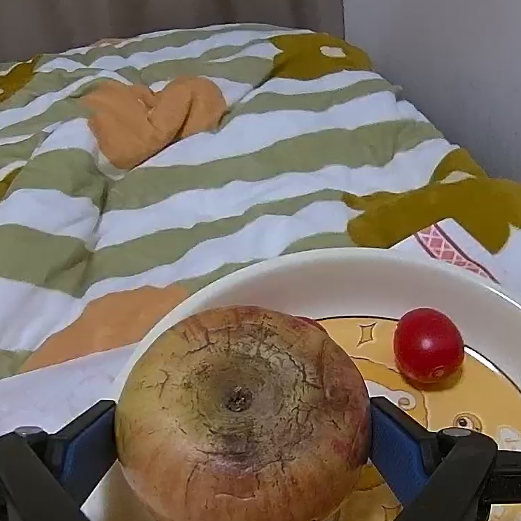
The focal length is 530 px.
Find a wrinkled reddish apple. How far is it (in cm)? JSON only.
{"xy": [242, 428], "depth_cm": 12.0}
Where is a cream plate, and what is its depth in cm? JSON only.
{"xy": [384, 270], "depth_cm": 23.0}
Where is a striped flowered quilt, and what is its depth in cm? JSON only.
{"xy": [34, 194], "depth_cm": 56.9}
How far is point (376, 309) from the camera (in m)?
0.235
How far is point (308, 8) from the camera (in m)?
1.161
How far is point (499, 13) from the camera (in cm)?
66.0
